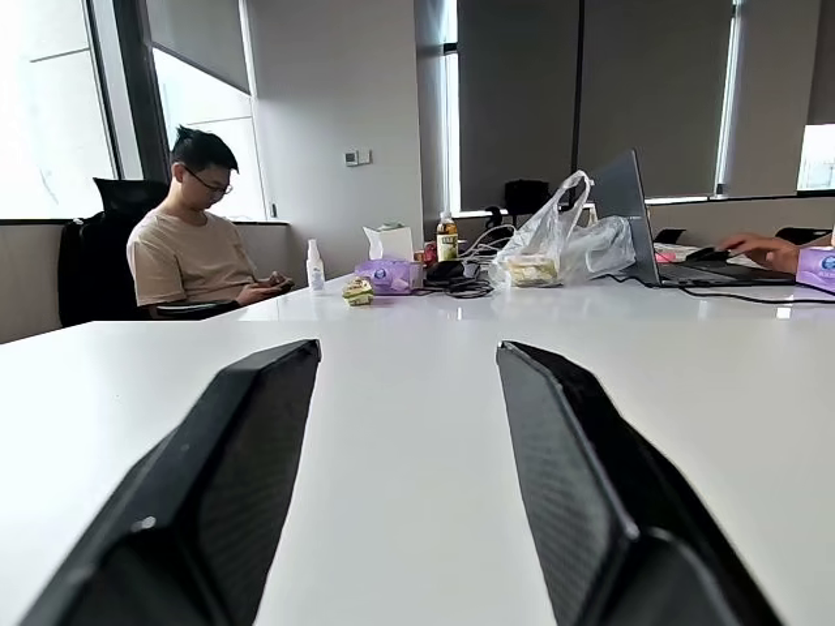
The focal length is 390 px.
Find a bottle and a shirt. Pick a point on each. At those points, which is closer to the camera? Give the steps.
Bottle: pixel (448, 231), depth ≈ 107.6 cm
Shirt: pixel (178, 260), depth ≈ 131.1 cm
Compare the depths: 107.6 < 131.1
Closer to the camera: bottle
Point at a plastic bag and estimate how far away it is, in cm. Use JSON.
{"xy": [552, 251], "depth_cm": 79.6}
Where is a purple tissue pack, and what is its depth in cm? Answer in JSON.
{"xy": [816, 266], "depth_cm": 58.9}
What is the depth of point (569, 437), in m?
0.062
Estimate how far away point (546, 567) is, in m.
0.070
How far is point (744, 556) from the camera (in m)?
0.141
